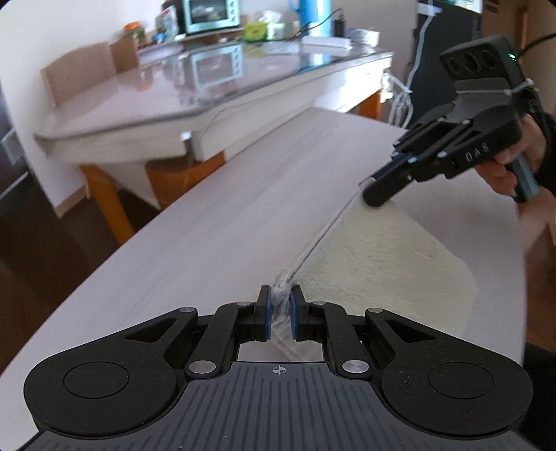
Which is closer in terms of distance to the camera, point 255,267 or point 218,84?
point 255,267

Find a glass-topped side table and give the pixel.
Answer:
(195,93)

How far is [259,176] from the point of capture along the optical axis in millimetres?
311

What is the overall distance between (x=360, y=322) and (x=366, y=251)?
102 mm

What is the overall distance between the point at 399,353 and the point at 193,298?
0.171m

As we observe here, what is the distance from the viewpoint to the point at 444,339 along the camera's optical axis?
0.207 ft

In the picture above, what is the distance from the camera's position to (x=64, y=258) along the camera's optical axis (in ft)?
3.499

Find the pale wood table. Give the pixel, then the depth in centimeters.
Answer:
(226,222), 25.8 centimeters

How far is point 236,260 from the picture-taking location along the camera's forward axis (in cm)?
22.3

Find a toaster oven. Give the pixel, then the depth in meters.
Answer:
(208, 13), 1.209 meters

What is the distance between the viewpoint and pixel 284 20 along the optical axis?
2.562ft

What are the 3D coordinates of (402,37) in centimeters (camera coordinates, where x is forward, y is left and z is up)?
(89.8, -59.7, 92.8)

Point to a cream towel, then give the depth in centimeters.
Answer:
[378,263], 18.6 centimeters

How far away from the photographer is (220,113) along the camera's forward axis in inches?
10.43

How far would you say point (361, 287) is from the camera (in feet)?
0.577

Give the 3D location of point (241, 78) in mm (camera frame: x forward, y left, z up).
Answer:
(336, 56, 222)

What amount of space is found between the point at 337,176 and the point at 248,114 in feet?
0.455

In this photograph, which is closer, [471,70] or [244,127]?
[471,70]

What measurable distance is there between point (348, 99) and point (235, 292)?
60.7 cm

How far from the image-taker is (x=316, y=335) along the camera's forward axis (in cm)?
9.9

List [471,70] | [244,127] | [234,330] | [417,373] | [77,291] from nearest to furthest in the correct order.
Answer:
[417,373] < [234,330] < [471,70] < [77,291] < [244,127]
